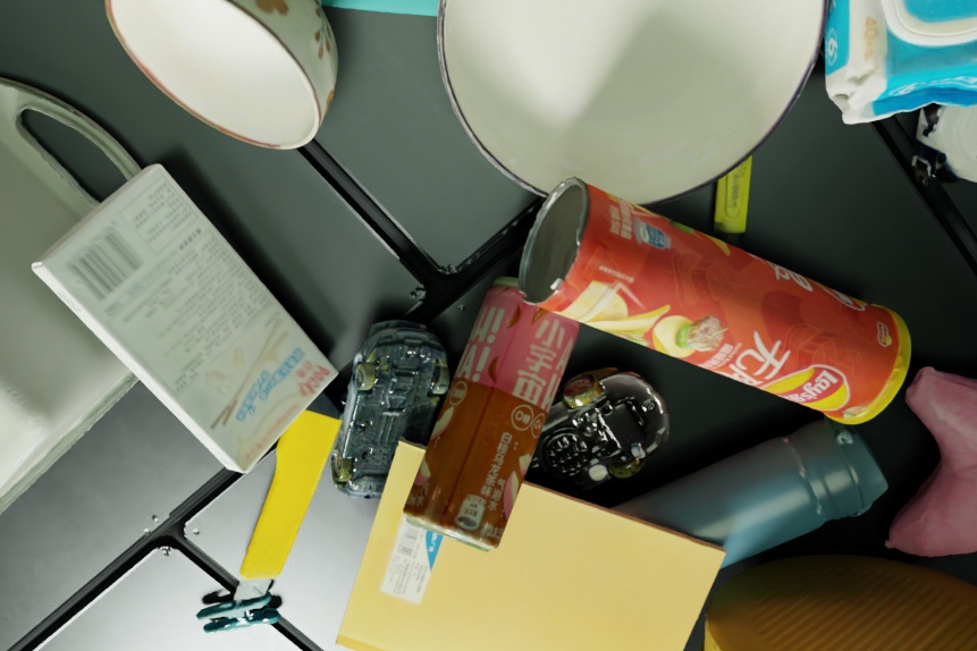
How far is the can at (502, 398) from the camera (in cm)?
58.6
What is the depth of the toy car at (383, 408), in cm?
62.9
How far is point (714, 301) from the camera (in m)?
0.534
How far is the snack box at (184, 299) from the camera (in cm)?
57.6
